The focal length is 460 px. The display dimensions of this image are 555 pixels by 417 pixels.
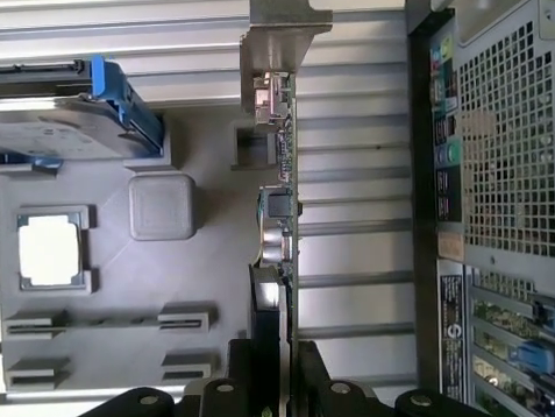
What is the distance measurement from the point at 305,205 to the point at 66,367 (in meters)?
0.215

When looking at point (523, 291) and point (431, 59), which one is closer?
point (523, 291)

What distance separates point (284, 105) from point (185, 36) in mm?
211

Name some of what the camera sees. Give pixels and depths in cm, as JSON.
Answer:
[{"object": "gpu", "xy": [276, 221], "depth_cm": 16.3}]

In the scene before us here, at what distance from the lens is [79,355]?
1.075ft

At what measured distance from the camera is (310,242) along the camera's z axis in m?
0.348

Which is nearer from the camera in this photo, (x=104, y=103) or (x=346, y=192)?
(x=104, y=103)

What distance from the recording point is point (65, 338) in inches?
12.87

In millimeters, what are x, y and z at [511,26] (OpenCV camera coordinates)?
(116, -91, 238)

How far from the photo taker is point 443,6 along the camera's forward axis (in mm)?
291

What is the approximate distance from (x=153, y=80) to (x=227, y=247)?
13.7cm

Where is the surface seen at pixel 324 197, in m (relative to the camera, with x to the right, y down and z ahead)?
(0.034, -0.008, 0.350)

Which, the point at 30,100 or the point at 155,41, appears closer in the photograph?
the point at 30,100

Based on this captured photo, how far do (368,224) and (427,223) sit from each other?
0.138ft

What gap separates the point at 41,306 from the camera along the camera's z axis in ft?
1.066

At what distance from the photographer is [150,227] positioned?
0.199 meters

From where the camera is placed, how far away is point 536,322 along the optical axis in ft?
0.728

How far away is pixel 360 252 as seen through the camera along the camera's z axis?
351 millimetres
